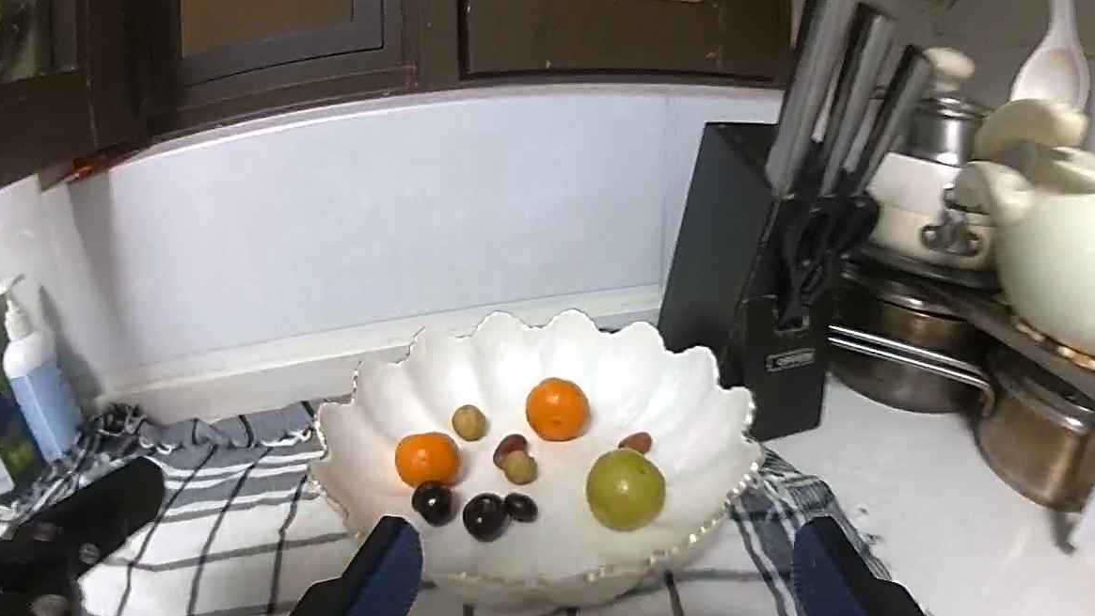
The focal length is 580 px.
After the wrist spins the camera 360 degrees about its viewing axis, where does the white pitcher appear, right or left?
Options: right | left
right
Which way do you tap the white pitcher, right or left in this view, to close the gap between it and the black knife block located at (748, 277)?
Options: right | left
left
